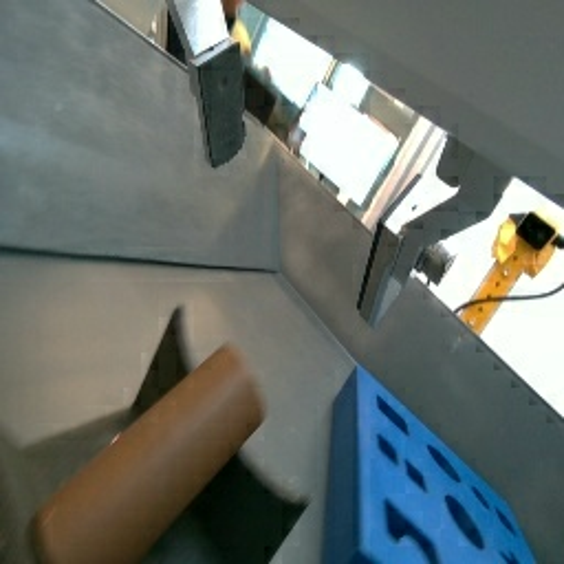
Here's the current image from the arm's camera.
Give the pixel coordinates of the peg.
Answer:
(x=150, y=457)
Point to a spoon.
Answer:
The camera can't see the spoon from here.
